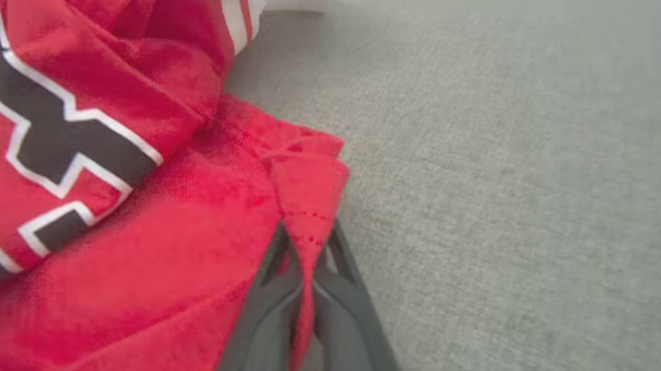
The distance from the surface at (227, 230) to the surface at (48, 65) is 68 millimeters.
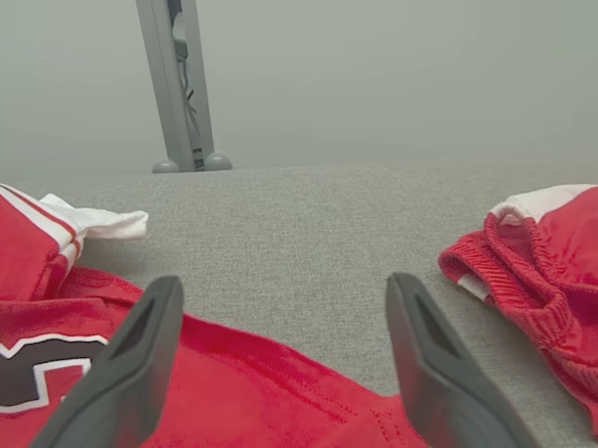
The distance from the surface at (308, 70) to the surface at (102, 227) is 474 millimeters.
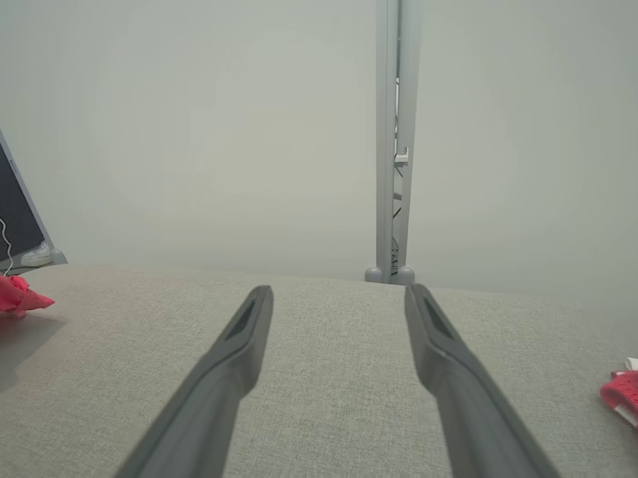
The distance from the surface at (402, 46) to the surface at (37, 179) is 982 millimeters.
